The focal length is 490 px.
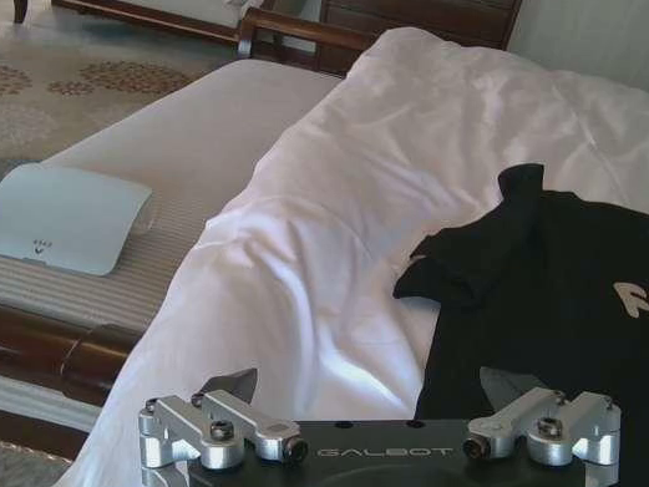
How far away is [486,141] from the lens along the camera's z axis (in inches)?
31.19

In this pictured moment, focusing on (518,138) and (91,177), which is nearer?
(91,177)

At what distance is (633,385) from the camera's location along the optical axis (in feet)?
1.176

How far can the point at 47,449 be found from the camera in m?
0.540

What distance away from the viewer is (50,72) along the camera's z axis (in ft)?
8.516

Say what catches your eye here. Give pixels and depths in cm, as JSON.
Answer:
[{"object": "shirt", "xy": [591, 348], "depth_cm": 38.2}]

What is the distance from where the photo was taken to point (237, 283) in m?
0.347

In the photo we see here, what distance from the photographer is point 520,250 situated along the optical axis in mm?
481

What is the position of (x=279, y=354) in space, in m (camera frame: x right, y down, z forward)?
(-0.029, 0.073, 0.321)

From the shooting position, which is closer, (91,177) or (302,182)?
(302,182)

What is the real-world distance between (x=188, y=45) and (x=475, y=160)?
3.241 metres

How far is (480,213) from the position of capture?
0.575 metres

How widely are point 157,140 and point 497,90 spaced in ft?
2.413

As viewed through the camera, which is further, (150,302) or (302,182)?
(150,302)

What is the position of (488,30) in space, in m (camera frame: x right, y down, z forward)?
(0.965, -1.249, 2.888)

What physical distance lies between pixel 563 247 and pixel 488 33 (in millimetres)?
2795

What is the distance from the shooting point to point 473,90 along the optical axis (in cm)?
109.5

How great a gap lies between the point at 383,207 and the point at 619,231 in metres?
0.276
